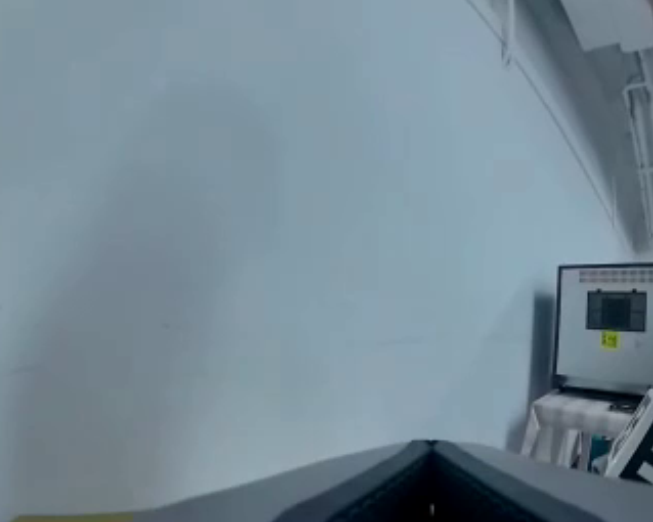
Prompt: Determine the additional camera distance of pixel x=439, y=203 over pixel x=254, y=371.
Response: Around 241 millimeters

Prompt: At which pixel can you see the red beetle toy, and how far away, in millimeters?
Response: I don't see the red beetle toy anywhere in the frame.

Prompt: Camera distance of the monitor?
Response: Around 650 millimeters

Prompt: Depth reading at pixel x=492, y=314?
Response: Around 783 millimeters

